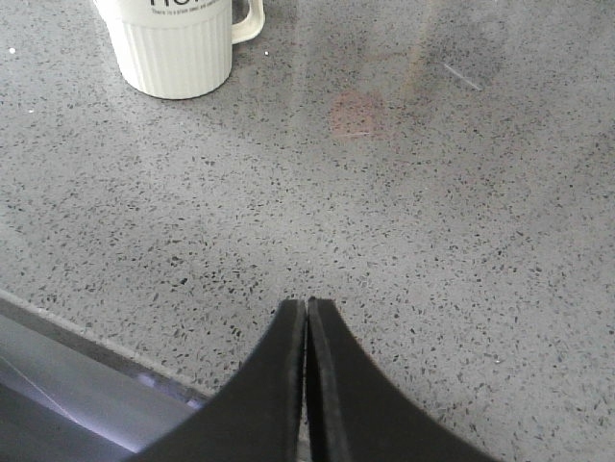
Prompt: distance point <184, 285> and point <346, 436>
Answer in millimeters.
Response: roughly 181 millimeters

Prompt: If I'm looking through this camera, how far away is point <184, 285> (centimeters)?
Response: roughly 23.1 centimeters

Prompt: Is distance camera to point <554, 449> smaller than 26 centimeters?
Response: yep

